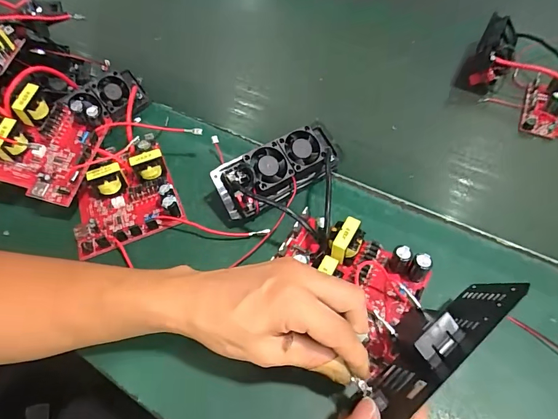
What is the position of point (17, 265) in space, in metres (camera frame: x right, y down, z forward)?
(-0.206, 0.044, 0.284)

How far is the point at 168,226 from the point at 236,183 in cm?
8.6

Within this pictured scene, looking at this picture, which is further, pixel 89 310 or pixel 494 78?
pixel 494 78

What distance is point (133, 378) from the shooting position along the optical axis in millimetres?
296

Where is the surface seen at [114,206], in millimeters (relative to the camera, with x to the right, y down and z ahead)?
(-176, -3, 391)

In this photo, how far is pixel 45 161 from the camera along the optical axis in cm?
37.8

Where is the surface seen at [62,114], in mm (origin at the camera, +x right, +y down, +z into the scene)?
(-234, -102, 392)

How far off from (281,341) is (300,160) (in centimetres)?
18.9

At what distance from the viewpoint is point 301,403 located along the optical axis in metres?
0.281

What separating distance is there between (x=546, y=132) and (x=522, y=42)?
0.175 meters

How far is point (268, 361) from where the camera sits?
0.247 metres

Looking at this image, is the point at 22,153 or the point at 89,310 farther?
the point at 22,153

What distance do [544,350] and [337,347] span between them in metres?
0.180

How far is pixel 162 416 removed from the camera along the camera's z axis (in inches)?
11.03

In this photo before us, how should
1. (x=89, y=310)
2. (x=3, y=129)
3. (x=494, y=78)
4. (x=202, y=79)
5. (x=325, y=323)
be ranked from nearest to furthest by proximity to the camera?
(x=325, y=323) → (x=89, y=310) → (x=3, y=129) → (x=494, y=78) → (x=202, y=79)

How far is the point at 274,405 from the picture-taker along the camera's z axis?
280mm

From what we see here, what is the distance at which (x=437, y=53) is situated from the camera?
3.765ft

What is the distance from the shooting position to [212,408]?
0.919 feet

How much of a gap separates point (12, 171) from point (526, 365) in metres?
0.493

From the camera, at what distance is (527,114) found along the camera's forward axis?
477mm

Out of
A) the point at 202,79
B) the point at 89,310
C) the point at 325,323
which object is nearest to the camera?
the point at 325,323

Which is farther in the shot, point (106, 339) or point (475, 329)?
point (106, 339)

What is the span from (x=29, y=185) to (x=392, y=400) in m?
0.378
